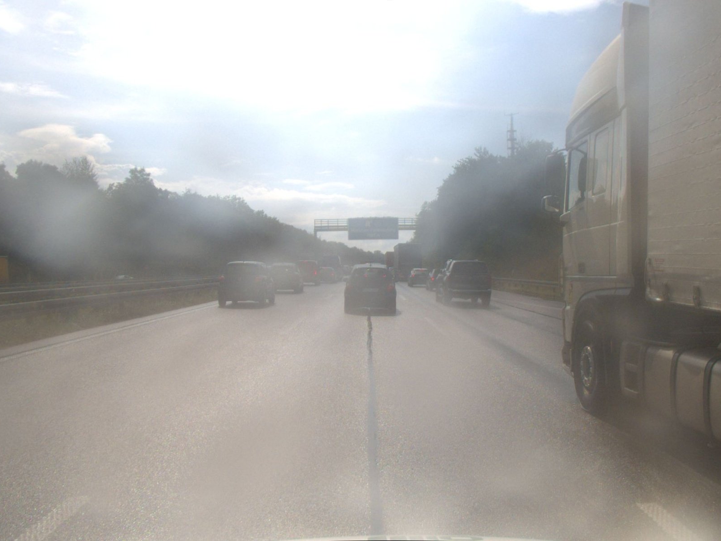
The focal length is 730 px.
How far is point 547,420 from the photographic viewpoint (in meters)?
7.33

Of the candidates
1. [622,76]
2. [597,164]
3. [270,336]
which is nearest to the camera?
[622,76]

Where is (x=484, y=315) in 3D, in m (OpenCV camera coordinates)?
(4.08, 1.40, 23.77)

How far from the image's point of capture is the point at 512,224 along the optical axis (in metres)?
69.6

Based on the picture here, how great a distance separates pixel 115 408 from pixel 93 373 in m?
2.61

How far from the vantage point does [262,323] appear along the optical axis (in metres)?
19.3

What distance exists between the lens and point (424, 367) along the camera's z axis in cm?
1105

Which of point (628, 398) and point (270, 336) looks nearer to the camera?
point (628, 398)

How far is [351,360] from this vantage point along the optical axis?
12.2 meters

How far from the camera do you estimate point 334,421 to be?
288 inches

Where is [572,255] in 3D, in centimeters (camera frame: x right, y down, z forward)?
(253, -17, 859)

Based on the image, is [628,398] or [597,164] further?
[597,164]

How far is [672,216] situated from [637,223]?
0.66 m

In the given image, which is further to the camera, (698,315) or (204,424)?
(204,424)

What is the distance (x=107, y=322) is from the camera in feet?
62.5

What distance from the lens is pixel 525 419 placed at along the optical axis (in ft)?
24.0

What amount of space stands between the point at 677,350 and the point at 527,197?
211ft

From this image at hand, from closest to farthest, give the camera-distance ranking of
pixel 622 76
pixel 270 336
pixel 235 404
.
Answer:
pixel 622 76, pixel 235 404, pixel 270 336

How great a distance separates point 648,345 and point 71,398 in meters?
6.24

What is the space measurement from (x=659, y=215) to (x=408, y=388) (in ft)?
12.5

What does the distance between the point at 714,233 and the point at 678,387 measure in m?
1.37

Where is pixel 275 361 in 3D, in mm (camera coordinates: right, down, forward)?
(-1364, 1395, 11758)

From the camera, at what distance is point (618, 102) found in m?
6.98
